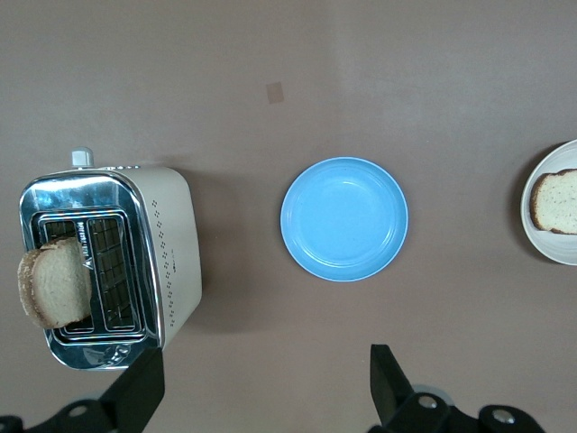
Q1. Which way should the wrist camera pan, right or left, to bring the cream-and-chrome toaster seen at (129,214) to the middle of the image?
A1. Left

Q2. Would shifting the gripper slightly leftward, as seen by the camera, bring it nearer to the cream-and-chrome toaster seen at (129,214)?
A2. Yes

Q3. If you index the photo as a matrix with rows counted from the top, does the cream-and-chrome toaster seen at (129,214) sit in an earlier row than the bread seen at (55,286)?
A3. Yes

